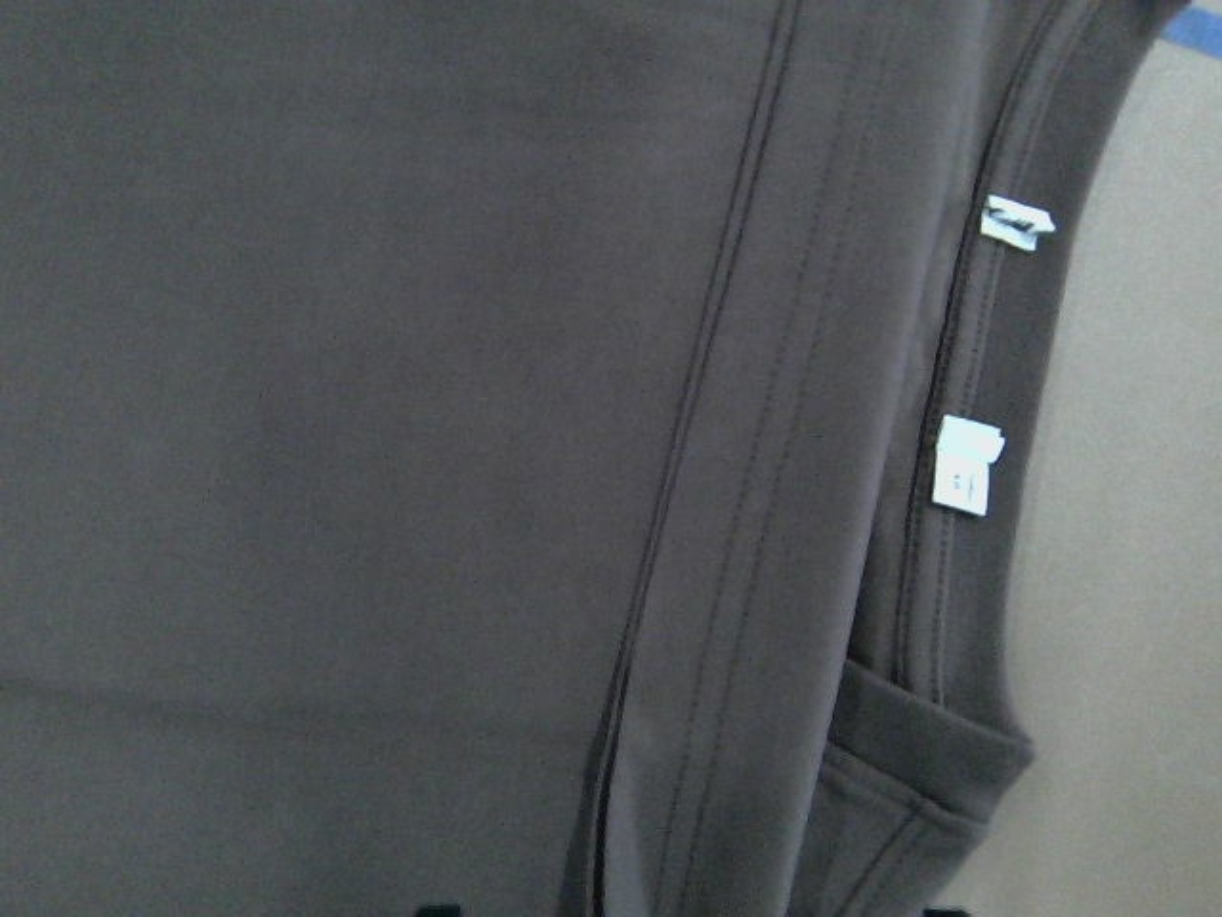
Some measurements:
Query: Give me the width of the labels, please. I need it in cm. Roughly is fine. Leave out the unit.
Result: 1
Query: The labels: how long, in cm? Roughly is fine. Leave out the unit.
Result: 2
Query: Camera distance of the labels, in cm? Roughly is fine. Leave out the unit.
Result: 18
